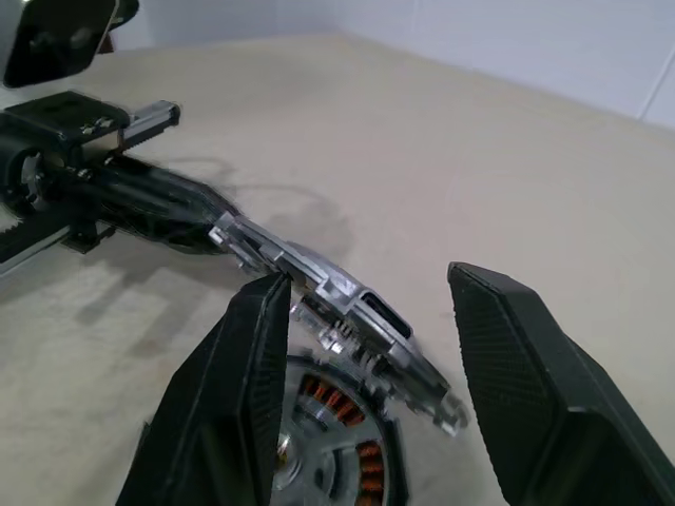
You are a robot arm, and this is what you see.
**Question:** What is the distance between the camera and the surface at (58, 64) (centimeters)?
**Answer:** approximately 14.5 cm

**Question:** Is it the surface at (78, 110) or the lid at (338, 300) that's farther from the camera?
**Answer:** the surface at (78, 110)

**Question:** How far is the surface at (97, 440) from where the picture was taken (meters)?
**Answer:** approximately 0.159 m

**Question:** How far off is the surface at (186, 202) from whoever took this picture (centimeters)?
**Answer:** approximately 15.8 cm

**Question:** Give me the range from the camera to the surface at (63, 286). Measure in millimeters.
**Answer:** approximately 221 mm

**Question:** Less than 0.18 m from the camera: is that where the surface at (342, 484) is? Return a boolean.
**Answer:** true

